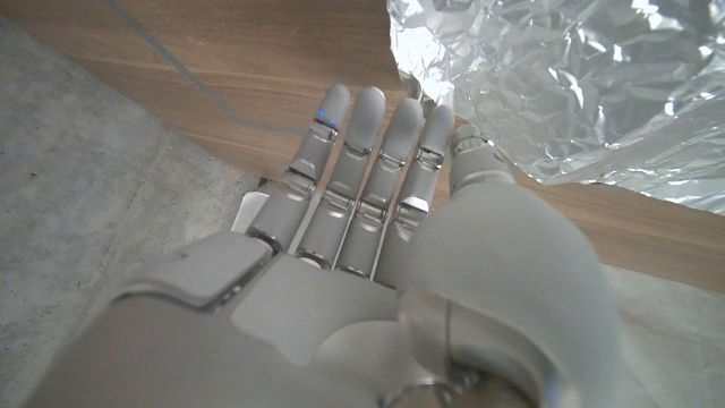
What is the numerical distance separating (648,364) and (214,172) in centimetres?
82.8

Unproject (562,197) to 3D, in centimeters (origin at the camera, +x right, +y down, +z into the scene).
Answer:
(21.0, -1.5, 27.1)

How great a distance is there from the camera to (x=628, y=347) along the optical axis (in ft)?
1.211

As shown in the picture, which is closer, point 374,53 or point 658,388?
point 374,53

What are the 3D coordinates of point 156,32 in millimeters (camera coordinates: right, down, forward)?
(-192, -152, 230)

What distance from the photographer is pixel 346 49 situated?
181 mm

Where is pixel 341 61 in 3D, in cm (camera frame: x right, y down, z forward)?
(-2.0, -10.7, 19.3)

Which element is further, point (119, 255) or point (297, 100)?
point (119, 255)

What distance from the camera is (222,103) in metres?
0.315

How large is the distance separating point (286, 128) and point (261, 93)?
0.062 meters

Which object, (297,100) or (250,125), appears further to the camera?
(250,125)

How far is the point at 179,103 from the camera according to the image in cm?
35.3

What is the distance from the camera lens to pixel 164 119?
0.434 metres

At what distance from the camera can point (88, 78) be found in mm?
350

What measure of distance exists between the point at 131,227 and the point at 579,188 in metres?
0.654

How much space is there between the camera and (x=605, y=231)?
31.5 cm

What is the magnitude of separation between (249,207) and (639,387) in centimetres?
74.4

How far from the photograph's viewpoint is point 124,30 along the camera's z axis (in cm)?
24.1

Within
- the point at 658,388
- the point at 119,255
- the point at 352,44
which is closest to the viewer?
the point at 352,44

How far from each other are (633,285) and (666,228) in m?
0.197

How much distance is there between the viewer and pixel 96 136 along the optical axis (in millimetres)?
373

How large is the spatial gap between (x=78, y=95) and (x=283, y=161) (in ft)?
0.903

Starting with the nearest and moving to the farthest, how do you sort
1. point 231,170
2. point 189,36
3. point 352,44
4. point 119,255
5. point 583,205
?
1. point 352,44
2. point 189,36
3. point 583,205
4. point 119,255
5. point 231,170
